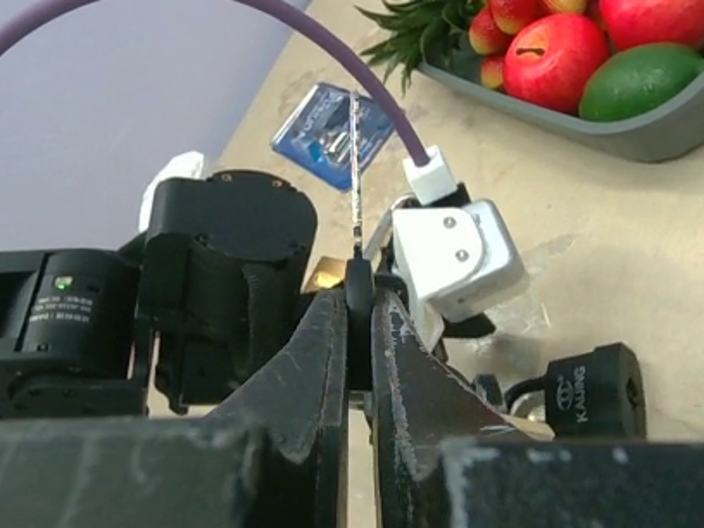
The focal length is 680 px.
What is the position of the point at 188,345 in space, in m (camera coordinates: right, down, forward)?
(-0.074, 0.037, 0.312)

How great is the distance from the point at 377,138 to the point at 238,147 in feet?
0.92

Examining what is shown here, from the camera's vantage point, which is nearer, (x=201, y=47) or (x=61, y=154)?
(x=61, y=154)

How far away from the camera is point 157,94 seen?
88.2cm

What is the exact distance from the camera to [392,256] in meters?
0.35

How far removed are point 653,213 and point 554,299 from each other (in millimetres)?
83

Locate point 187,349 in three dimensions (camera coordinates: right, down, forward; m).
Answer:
(-0.075, 0.038, 0.313)

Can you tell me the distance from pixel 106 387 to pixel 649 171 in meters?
0.36

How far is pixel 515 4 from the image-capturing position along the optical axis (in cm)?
49.0

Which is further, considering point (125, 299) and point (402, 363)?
point (125, 299)

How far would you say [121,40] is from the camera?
2.776 feet

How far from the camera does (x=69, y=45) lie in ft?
2.65

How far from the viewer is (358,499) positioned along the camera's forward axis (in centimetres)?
47.8

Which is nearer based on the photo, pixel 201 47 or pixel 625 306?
pixel 625 306

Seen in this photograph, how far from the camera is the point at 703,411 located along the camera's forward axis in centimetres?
35.2

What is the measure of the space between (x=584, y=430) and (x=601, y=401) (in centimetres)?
1.8

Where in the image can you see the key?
(354, 182)

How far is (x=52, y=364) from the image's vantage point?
0.898 ft
